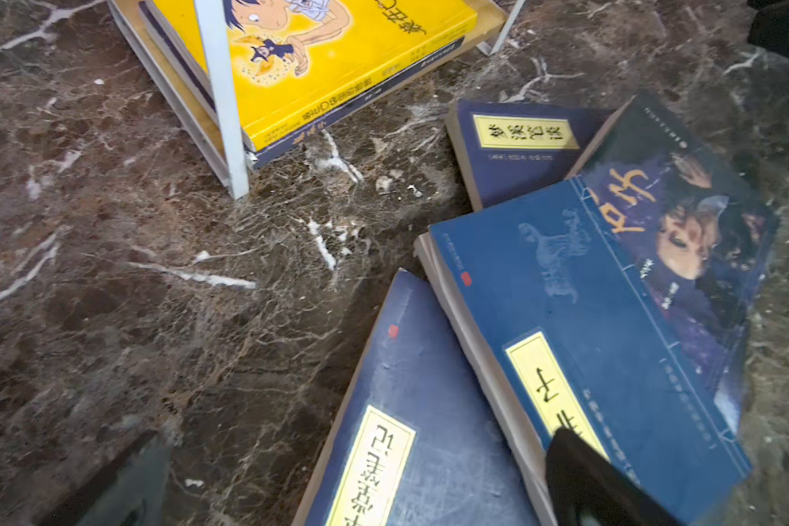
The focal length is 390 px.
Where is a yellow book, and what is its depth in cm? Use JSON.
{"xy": [339, 7], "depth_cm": 28.6}
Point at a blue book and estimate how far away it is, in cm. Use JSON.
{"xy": [519, 144], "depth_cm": 31.8}
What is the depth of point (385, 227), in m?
0.29
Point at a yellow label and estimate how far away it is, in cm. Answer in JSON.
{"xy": [370, 479], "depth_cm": 20.1}
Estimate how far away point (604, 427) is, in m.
0.21
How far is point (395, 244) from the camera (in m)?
0.29
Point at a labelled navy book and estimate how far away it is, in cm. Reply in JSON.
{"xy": [572, 349], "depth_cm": 22.4}
